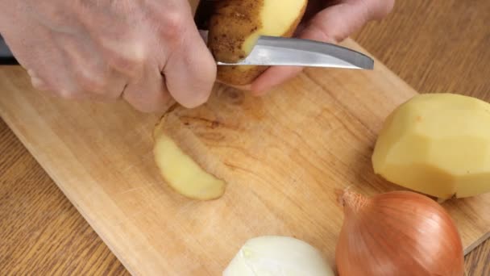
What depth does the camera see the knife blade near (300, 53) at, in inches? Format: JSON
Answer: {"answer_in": 21}
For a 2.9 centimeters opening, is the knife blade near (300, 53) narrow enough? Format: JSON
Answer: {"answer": true}
